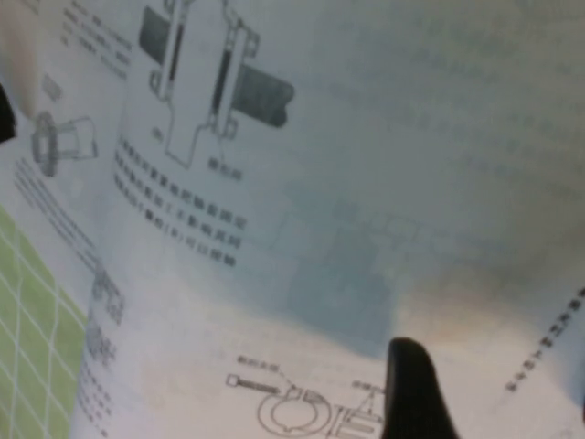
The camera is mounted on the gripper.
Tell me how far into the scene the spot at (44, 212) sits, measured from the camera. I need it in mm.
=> 259
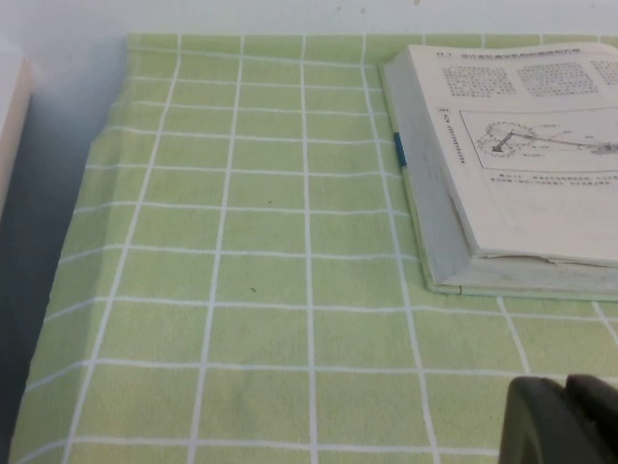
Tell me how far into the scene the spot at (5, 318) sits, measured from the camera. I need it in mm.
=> 701
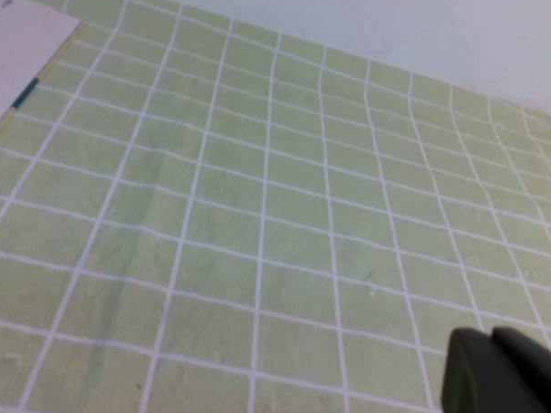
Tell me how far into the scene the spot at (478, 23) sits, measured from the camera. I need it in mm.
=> 562
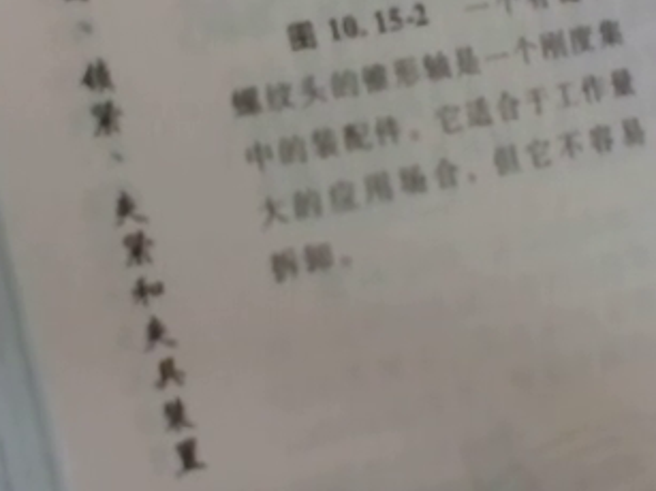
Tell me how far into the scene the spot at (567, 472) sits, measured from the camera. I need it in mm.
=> 117
